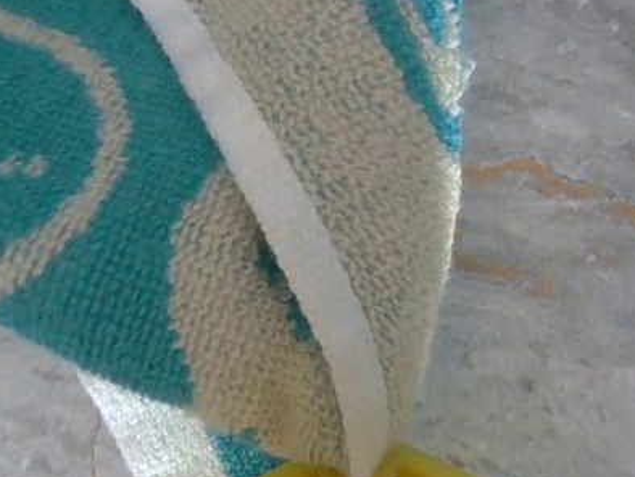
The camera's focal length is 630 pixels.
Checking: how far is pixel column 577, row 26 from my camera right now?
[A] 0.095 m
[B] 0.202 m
A

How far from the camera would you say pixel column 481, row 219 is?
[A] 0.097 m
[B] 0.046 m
A

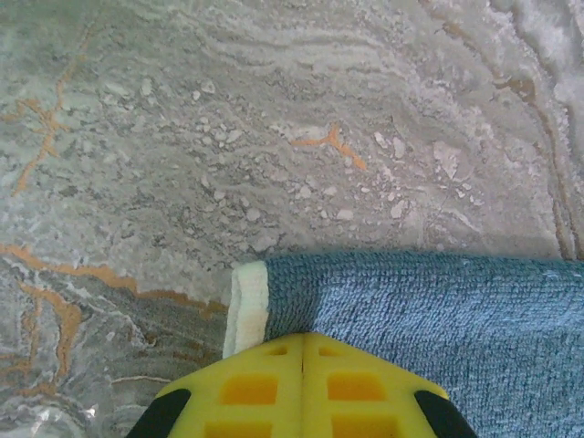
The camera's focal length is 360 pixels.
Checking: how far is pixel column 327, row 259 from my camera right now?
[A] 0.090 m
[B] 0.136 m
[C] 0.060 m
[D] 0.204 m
A

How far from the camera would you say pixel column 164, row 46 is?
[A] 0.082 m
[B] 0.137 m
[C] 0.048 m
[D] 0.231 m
A

